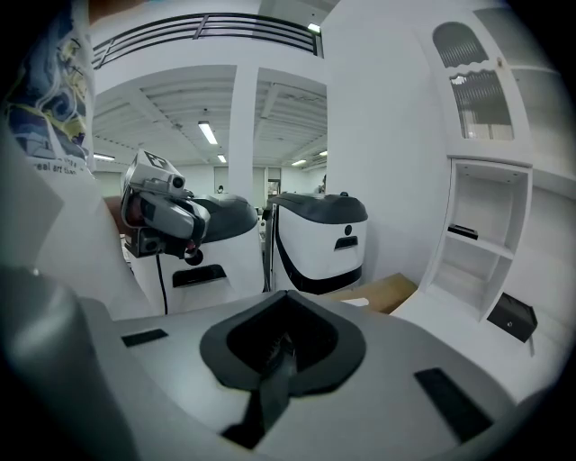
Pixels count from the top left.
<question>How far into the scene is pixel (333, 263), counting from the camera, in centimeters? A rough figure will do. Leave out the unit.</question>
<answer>66</answer>
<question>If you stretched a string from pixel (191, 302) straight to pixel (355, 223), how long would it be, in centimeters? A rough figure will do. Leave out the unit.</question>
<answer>77</answer>
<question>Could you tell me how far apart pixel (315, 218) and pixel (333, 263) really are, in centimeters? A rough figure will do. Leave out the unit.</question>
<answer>26</answer>
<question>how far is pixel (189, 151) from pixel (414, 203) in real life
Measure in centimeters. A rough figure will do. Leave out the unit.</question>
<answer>534</answer>
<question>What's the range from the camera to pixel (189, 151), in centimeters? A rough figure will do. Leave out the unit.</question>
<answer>344</answer>
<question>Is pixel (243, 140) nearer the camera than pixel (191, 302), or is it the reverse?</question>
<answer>pixel (191, 302)</answer>
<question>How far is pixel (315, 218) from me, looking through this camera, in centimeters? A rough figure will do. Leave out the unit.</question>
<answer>59</answer>
